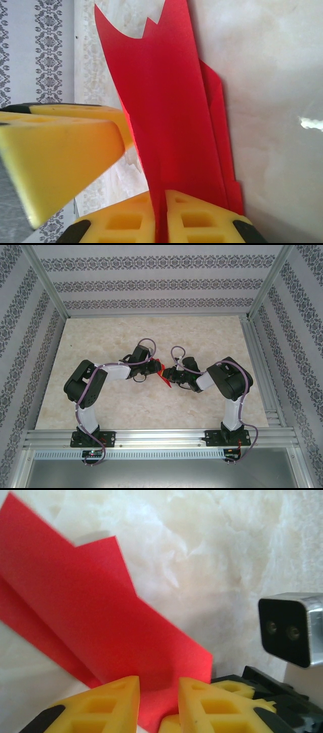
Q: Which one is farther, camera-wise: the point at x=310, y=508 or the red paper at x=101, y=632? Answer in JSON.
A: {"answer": "point at x=310, y=508"}
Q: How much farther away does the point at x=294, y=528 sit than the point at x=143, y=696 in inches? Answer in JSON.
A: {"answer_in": 7.0}
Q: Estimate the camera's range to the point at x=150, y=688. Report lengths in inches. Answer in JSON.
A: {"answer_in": 4.0}
